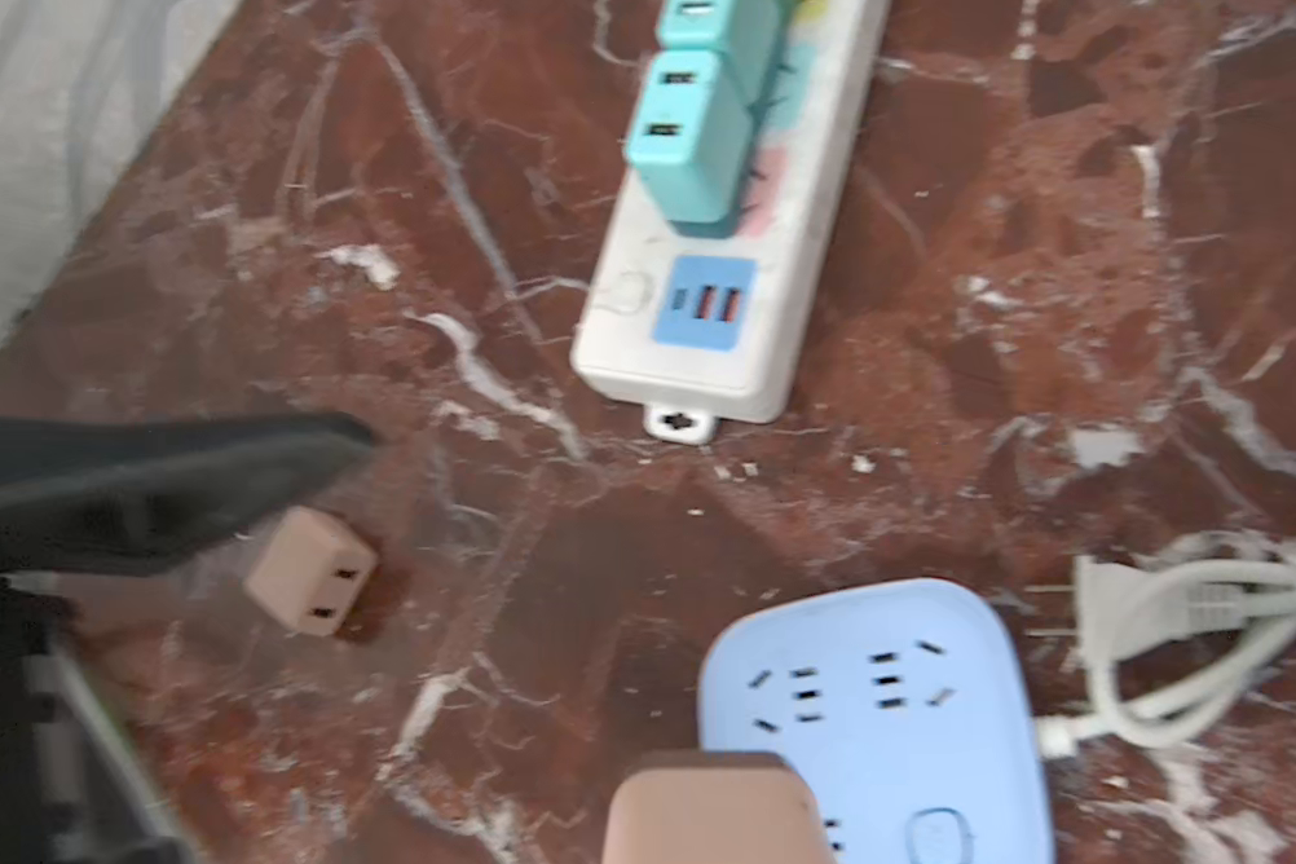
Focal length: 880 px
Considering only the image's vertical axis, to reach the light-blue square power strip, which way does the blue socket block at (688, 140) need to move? down
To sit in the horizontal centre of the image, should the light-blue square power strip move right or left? left
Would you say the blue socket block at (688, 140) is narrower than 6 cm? yes
